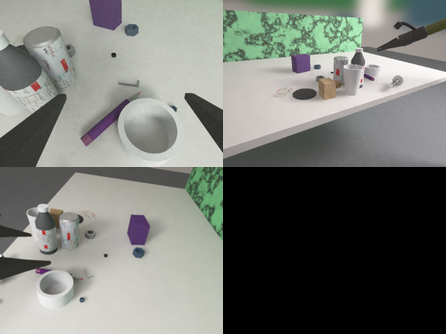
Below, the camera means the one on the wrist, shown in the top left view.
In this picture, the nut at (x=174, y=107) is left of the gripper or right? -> right
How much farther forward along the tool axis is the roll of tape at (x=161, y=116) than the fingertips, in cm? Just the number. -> 8.3
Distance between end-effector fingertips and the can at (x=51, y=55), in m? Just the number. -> 0.181
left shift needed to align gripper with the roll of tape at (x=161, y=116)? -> No
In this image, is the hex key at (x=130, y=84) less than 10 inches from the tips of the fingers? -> Yes
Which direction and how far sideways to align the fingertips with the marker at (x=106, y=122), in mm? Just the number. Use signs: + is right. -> -22
